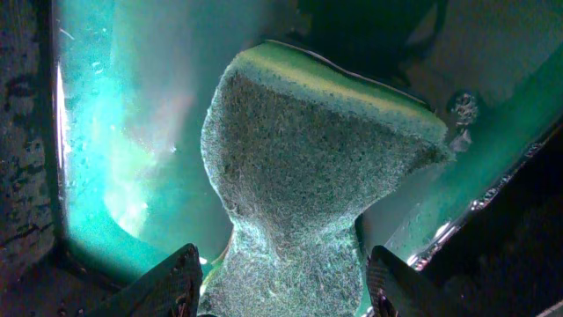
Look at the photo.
Prompt: Which sits closer to the camera, point (349,242) or the sponge at pixel (307,158), in this frame?
Response: The sponge at pixel (307,158).

Prompt: How far away does point (103,156) sit from the point where this was shot?
Response: 131 millimeters.

Prompt: How far apart, point to point, are point (242,98) and the sponge at pixel (307,158)?
Response: 24 millimeters.

Prompt: how far is point (385,226) from point (63,267) in real life
Response: 181 millimeters.

Prompt: Compare the depth of point (67,213) and point (32,158). Which is farther?
Response: Point (67,213).

